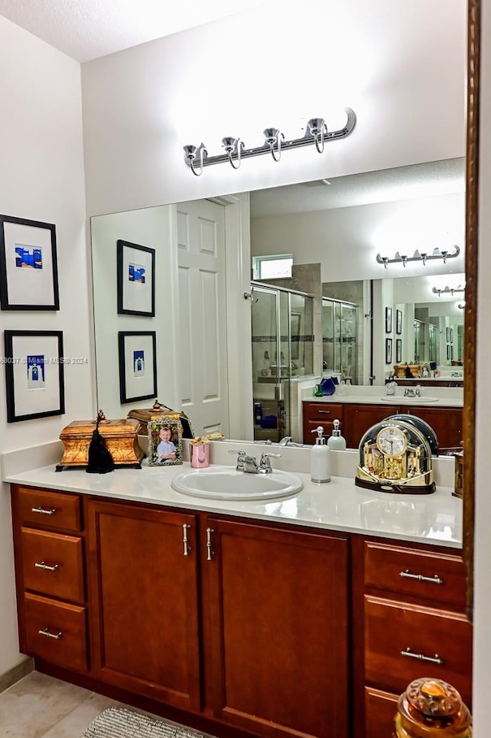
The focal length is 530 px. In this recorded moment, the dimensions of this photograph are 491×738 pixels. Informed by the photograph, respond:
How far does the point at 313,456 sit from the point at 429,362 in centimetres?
57

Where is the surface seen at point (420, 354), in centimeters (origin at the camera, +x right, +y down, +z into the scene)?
(67, -6, 206)

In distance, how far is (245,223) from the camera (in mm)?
2348

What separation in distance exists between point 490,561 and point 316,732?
163 cm

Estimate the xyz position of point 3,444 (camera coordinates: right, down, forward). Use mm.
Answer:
(-1050, 326, 2315)

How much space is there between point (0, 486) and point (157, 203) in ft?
4.80

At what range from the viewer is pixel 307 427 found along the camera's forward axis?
230cm

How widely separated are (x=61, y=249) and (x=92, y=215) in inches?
10.3

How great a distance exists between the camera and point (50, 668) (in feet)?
7.80

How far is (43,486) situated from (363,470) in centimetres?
131

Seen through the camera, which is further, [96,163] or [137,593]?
[96,163]

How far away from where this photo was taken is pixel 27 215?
7.92 feet

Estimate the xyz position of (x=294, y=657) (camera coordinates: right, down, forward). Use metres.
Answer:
(0.16, 0.93, 1.74)

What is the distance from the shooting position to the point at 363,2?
1.99 m

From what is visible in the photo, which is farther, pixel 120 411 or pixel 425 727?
pixel 120 411

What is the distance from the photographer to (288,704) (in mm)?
1765

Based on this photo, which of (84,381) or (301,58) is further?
(84,381)

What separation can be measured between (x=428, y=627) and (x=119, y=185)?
2.27 m

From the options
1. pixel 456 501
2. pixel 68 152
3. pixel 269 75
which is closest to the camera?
pixel 456 501

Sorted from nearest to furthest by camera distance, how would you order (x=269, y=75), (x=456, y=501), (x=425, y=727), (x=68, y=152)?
(x=425, y=727)
(x=456, y=501)
(x=269, y=75)
(x=68, y=152)

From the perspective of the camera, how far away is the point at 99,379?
2744 mm

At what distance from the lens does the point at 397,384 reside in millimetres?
2115

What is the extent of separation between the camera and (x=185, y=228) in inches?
98.0
